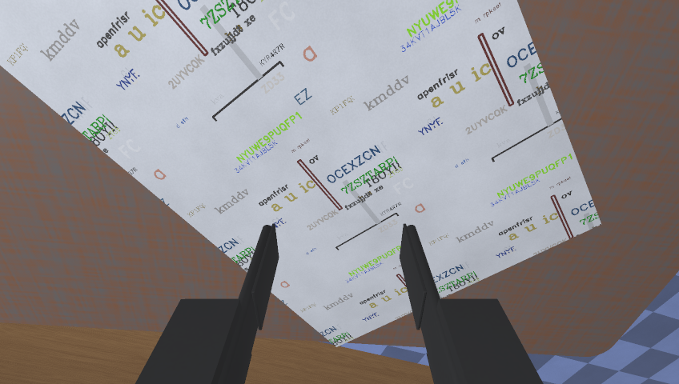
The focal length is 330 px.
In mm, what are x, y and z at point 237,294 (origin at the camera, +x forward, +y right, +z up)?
(235, -74, -74)

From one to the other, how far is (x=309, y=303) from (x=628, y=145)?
22.2cm

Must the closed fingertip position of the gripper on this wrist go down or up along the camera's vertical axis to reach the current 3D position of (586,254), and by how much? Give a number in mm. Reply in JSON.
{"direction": "down", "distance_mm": 27}

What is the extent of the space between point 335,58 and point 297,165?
61 millimetres

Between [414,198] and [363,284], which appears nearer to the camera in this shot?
[414,198]

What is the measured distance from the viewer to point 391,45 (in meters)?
0.153

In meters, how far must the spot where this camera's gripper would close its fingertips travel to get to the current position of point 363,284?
0.136

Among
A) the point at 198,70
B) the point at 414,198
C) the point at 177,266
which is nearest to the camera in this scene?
the point at 198,70

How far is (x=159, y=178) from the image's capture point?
186 millimetres

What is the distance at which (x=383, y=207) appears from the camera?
0.199m

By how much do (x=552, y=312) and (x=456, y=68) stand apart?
0.686 ft

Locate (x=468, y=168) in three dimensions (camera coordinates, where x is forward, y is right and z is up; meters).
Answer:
(0.187, 0.074, 0.014)

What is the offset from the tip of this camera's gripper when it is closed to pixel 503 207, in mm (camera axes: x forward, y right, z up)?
(94, 101, 6)

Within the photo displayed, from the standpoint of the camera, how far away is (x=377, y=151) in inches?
7.10

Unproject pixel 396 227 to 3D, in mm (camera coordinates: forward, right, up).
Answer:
(207, 36, -23)

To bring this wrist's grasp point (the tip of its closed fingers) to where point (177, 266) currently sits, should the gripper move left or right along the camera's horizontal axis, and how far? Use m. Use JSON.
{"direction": "left", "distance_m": 0.110}

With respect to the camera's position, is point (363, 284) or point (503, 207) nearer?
point (503, 207)

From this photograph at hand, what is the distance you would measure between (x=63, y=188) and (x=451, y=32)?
227mm

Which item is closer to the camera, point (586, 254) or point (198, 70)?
point (198, 70)

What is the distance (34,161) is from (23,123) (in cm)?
2.2

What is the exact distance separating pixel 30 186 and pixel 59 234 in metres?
0.034

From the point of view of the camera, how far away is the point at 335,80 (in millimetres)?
161

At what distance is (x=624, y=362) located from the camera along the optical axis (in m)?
0.289

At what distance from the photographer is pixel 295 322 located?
25.2cm

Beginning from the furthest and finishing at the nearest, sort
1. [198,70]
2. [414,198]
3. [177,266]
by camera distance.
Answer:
[177,266] → [414,198] → [198,70]

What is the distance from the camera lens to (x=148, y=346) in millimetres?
1412

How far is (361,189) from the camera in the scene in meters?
0.192
